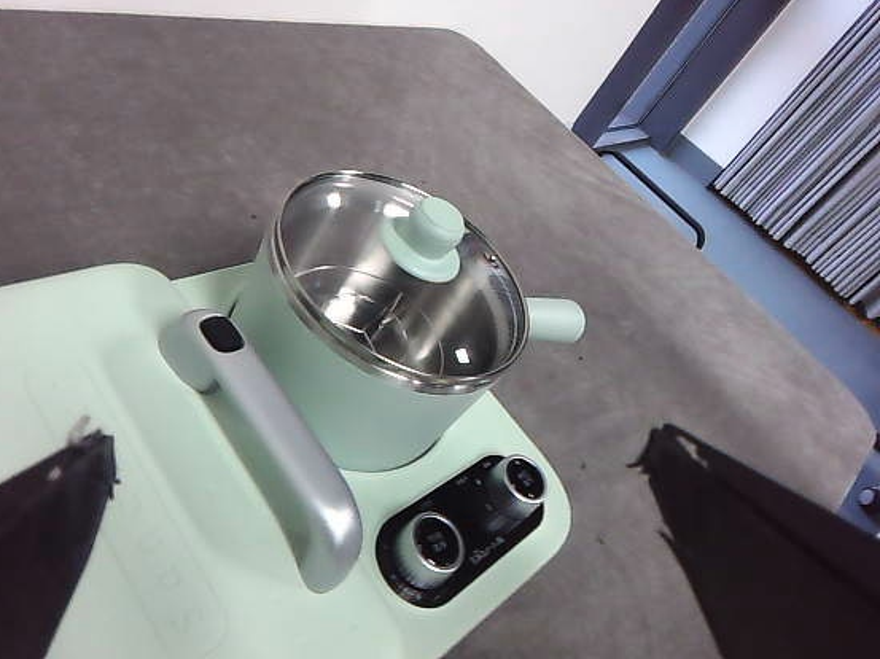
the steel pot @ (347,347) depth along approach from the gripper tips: 21.1 cm.
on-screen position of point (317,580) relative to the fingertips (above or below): Below.
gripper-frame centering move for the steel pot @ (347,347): Left 1.8 cm; down 8.3 cm.
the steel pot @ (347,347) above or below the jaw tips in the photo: Above.
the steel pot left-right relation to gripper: Left.
